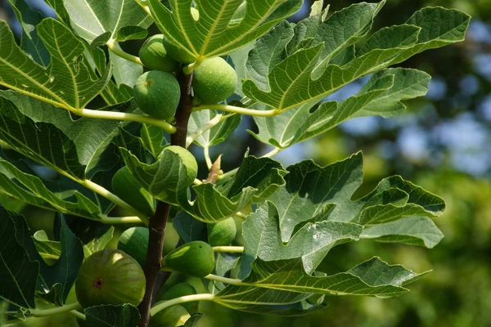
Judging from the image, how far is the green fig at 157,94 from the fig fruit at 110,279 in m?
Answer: 0.138 m
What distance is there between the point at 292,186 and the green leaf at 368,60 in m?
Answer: 0.171 m
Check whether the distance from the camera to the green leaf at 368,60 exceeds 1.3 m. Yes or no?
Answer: no
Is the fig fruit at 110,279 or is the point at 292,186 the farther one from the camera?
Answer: the point at 292,186
